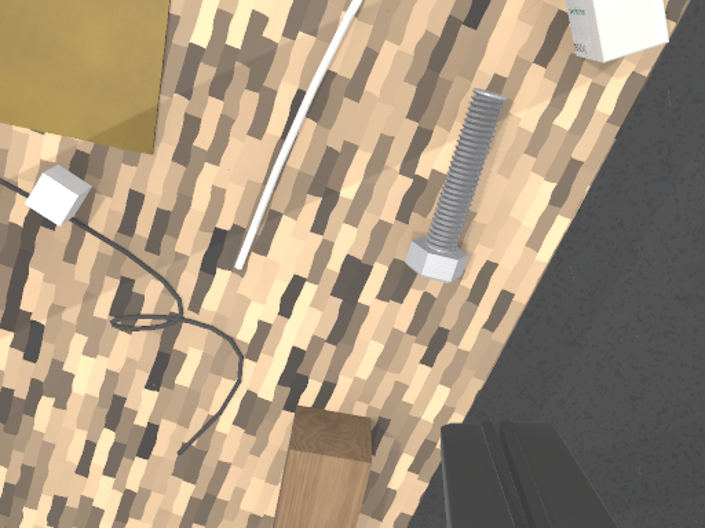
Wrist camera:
1. Tell me whether the jaws would still fall short of the cube at (x=58, y=194) once pushed 5 inches along their axis. Return a boolean.
true
2. Before grasping the cube at (x=58, y=194), does the gripper need to go left? Return a boolean.
true
3. How far forward, along the gripper's axis, is the tile at (x=84, y=68) from the tips of the jaws (inches)? Answer in a sentence.
It's 12.4 inches.
4. If I want the fingers aimed exactly at the block at (x=324, y=470), how do I shift them without going forward (inches)? Answer in a sentence.
Adjust 1.6 inches left and 8.4 inches down.
5. which way to nudge the arm for the spot at (x=526, y=202), left or right
Answer in a sentence.
Pretty sure it's right.
6. Lateral offset, tool tip to the spot at (x=317, y=466) (inches)? Answer in a sentence.
That's 1.7 inches left.
7. Sideways move to line up with the tile at (x=84, y=68), please. (in inches) Tell me briefly.
Maybe 6.9 inches left.
8. How far are the fingers' ends from the bolt (inches)? Answer in a sentence.
The fingertips are 11.6 inches from the bolt.
